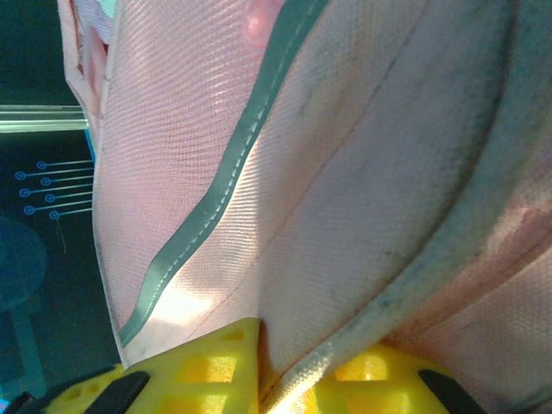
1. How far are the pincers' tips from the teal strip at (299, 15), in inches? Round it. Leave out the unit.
3
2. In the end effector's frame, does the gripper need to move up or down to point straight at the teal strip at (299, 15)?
up
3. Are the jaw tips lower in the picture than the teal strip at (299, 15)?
yes
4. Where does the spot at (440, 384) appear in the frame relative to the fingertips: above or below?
below
